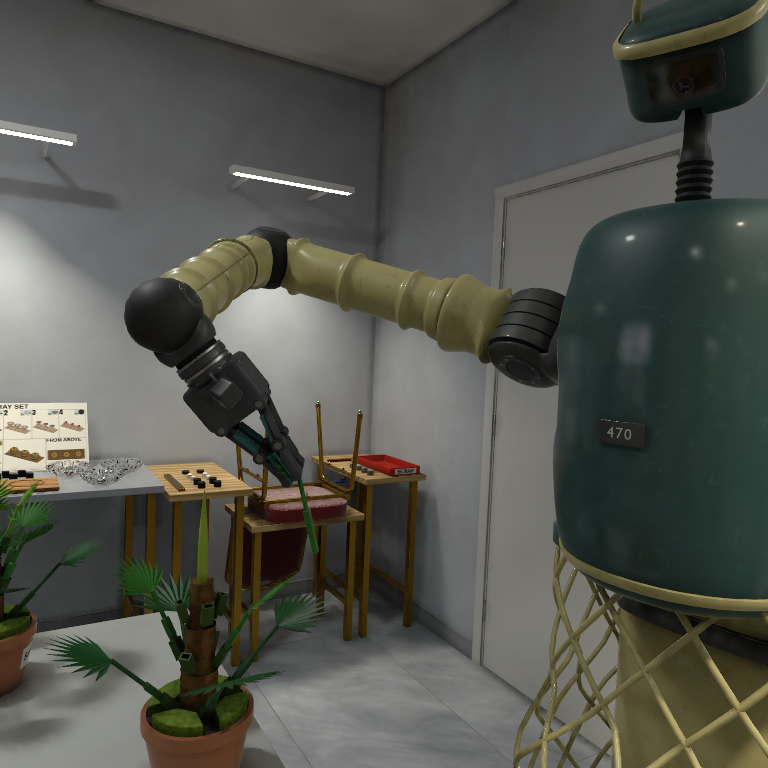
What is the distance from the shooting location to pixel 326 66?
322.4 cm

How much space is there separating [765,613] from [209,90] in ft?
10.089

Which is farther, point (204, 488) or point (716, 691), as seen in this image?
point (204, 488)

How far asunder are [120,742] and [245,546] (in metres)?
2.153

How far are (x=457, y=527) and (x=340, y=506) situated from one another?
1.813 ft

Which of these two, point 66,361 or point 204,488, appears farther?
point 66,361

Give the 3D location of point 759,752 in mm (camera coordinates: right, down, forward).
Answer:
(529, 519, 878)

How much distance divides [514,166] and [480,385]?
0.919 metres

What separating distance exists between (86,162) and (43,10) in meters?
0.618

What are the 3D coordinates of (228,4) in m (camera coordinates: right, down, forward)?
(-0.667, -1.628, 2.671)

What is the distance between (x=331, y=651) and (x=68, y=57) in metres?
2.823

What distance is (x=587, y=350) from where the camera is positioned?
0.787 metres

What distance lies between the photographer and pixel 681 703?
95.5 cm

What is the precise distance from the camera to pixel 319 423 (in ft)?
10.280

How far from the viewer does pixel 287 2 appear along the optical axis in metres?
2.636

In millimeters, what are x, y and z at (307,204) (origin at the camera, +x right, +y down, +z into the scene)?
(-401, -941, 3263)

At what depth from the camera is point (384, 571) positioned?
3.416 metres

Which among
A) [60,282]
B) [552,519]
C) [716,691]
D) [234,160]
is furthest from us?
[234,160]

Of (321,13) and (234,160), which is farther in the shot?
(234,160)

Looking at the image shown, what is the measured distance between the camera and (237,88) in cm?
303.8

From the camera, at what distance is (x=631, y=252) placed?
749mm

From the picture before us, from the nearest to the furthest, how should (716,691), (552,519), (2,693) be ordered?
(716,691), (2,693), (552,519)

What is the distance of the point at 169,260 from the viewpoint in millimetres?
2934
